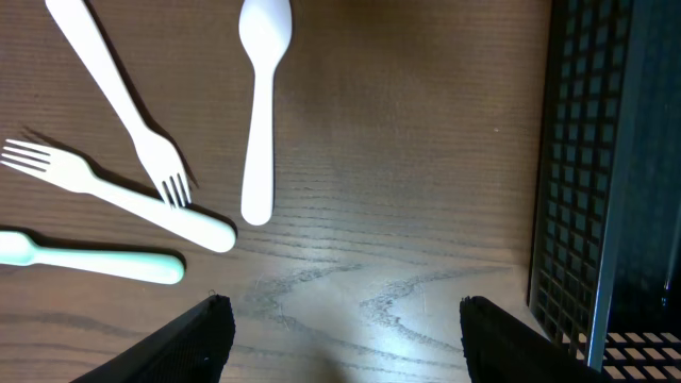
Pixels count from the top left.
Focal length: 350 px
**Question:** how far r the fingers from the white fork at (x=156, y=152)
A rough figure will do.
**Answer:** Close to 20 cm.

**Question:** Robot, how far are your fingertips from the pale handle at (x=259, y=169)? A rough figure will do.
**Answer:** My estimate: 16 cm.

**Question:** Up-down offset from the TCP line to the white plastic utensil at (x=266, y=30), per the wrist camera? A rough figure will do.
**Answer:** Estimate: 7 cm up.

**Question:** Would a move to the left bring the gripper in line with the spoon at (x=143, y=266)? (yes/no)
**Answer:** Yes.

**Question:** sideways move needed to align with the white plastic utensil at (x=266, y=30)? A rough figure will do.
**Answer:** Roughly 5 cm left.

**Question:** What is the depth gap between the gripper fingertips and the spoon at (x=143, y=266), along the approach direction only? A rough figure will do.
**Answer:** Approximately 13 cm.

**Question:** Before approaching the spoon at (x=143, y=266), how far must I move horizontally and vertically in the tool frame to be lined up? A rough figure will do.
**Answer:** Move the gripper 14 cm left and 9 cm down.

